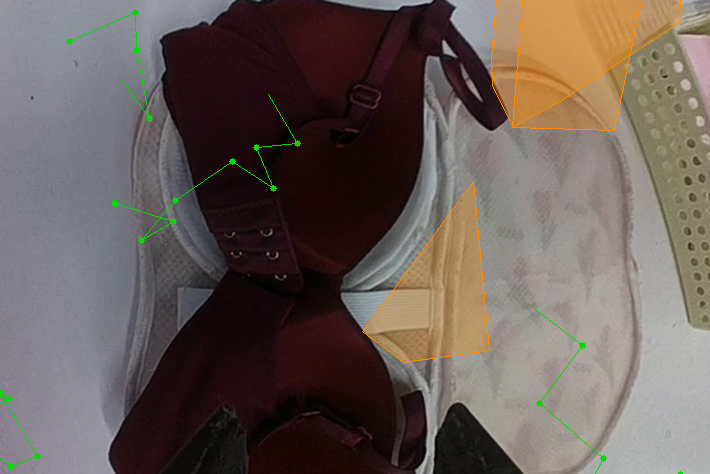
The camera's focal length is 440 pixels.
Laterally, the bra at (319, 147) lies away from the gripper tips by 0.5 inches to the left.
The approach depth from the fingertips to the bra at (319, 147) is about 5.7 inches.
